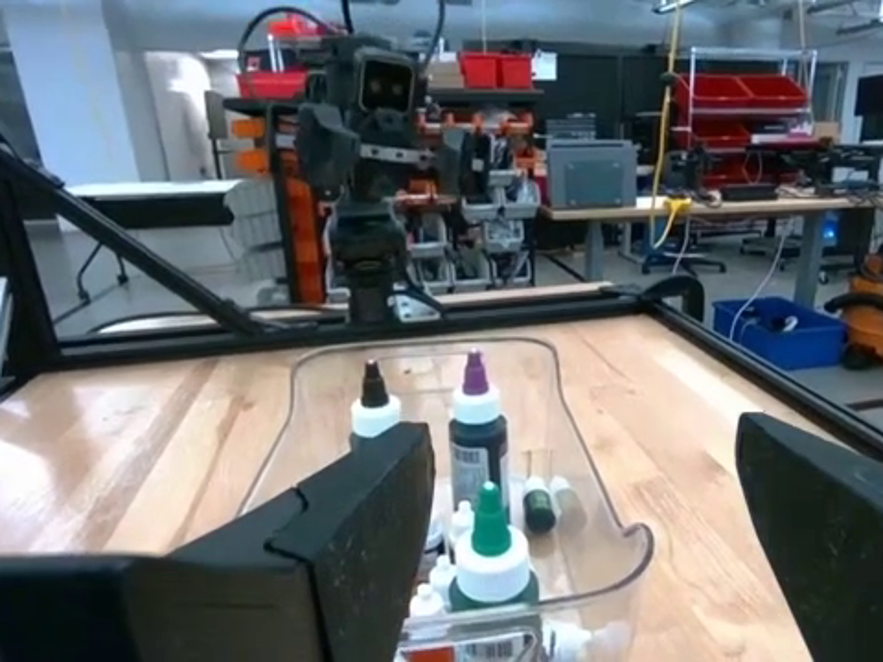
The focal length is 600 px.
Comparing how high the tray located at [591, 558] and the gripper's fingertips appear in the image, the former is lower.
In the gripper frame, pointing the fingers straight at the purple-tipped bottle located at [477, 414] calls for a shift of 0.036 metres to the left and 0.079 metres down.
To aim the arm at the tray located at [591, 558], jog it 0.026 metres to the right and 0.197 metres down.
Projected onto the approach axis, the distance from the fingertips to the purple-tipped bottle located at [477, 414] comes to 0.155 metres.
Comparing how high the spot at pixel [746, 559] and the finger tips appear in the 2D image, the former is lower.
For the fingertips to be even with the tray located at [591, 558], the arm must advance 0.191 metres.
